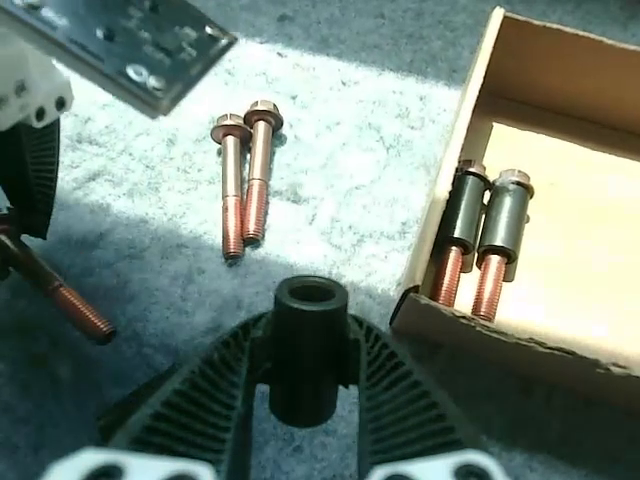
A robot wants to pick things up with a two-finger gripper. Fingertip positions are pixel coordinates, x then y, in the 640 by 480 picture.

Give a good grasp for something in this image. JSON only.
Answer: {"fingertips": [[199, 175], [291, 184]]}

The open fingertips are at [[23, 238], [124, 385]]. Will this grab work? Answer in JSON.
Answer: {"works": false, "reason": "blocked"}

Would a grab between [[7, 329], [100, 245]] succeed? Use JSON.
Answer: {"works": true}

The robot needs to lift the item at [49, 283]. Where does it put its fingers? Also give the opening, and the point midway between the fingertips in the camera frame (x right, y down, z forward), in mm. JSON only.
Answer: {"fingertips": [[42, 332], [106, 276]], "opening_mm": 32, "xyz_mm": [-106, 26, 188]}

